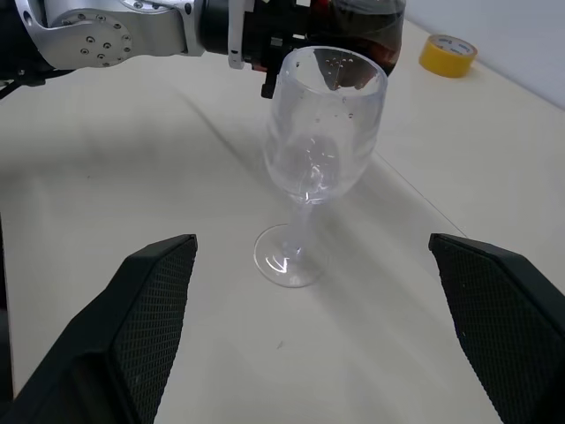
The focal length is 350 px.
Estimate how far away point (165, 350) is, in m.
0.077
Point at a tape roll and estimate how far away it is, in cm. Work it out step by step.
Position in the image: (448, 56)
Endpoints: (424, 47), (470, 65)
Apparent size = sqrt((470 - 424)^2 + (65 - 47)^2) = 49 px
Real size ≈ 8.9 cm
Depth = focal length * real size / apparent size = 350 * 8.9 / 49 = 63.6 cm
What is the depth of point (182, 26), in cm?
27.4
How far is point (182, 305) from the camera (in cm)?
9.1
